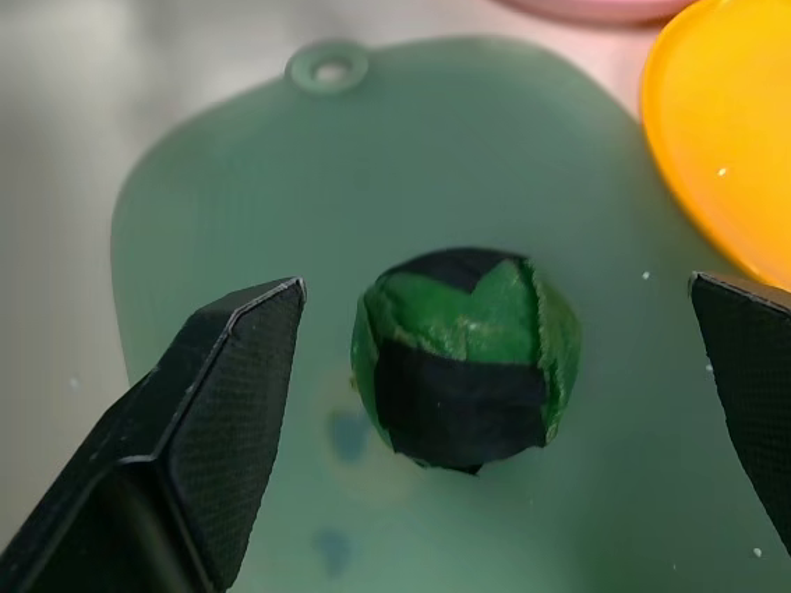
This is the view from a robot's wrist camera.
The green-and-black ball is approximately 60 mm in width.
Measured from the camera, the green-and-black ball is 128 mm away.
